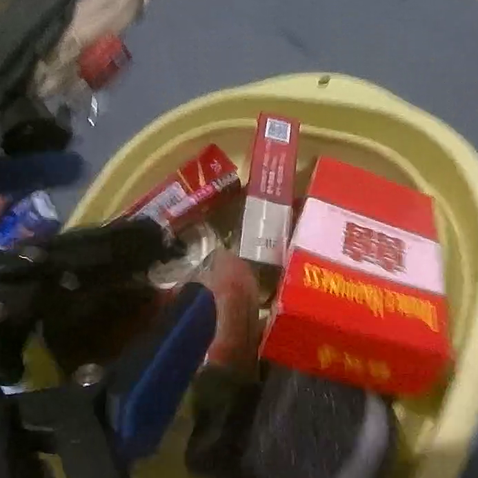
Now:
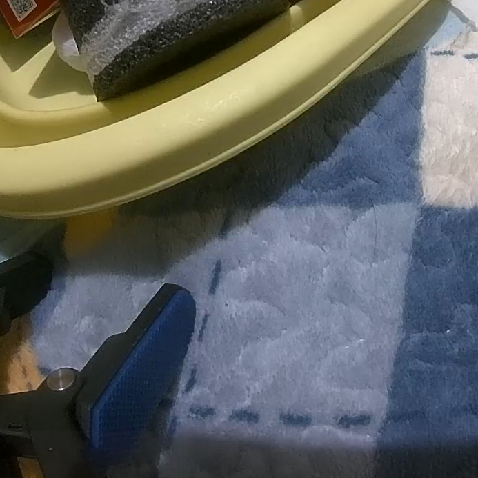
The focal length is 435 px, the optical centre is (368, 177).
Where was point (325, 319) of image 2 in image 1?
out of view
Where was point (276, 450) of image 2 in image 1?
out of view
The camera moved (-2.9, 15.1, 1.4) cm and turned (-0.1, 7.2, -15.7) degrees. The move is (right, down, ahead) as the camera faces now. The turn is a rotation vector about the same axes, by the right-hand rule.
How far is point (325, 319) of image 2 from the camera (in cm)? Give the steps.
Same point in image 1: out of view, so can't triangulate
Depth ≈ 10.8 cm
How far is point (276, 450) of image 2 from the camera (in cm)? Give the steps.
Same point in image 1: out of view, so can't triangulate
Depth ≈ 8.6 cm
